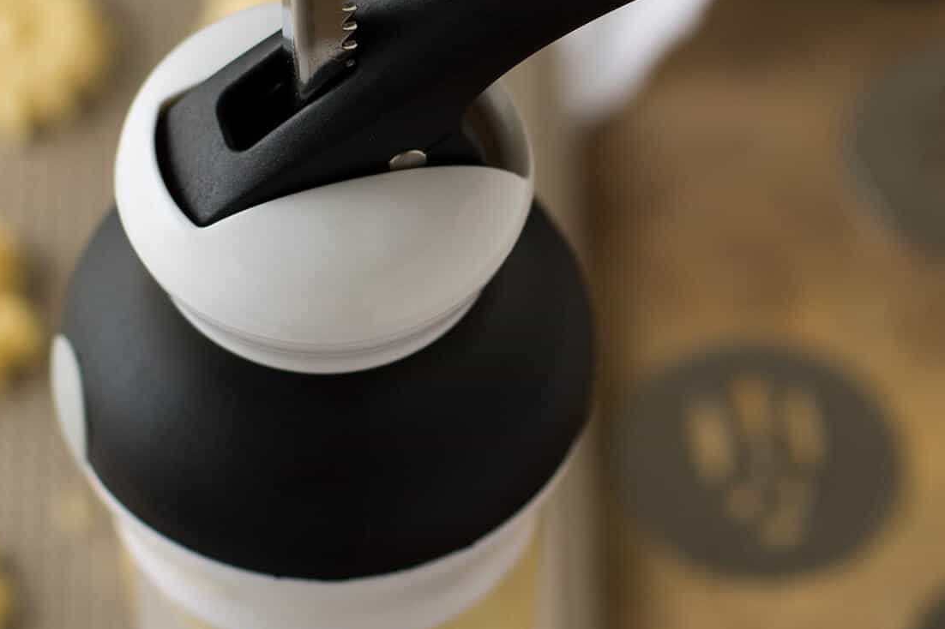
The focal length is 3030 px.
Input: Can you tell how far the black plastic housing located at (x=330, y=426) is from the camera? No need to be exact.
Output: 39cm.
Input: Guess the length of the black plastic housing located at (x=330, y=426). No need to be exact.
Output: 6cm or so.
